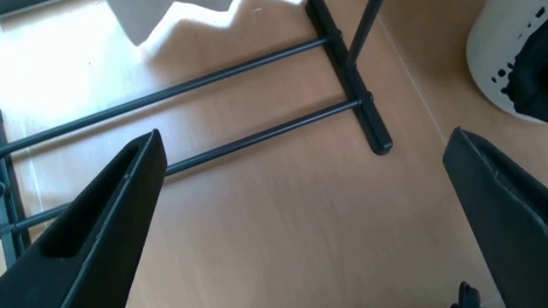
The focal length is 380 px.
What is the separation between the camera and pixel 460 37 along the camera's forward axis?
900 millimetres

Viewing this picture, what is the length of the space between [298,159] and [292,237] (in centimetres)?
16.3

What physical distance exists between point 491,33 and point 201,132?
617 mm

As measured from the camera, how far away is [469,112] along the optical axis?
33.36 inches

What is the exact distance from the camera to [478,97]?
2.815ft

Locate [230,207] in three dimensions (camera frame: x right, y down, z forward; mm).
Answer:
(-87, 107, 777)

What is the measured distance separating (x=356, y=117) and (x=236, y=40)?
0.33 meters

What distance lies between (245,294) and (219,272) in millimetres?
67

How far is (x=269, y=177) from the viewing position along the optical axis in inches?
31.32

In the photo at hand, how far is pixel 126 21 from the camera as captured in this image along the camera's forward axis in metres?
0.76

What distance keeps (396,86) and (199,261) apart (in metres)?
0.57

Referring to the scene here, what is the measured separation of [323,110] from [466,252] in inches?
16.27

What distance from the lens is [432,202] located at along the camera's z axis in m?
0.79

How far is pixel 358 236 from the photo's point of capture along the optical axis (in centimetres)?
76.5

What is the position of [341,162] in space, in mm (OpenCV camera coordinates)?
(144, 18, 809)

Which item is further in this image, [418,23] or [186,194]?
[418,23]

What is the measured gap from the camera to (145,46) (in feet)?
2.86

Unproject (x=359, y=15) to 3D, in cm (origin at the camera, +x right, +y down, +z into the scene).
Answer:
(20.4, -33.1, 91.0)

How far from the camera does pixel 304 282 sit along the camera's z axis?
0.74 metres

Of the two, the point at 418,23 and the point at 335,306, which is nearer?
the point at 335,306
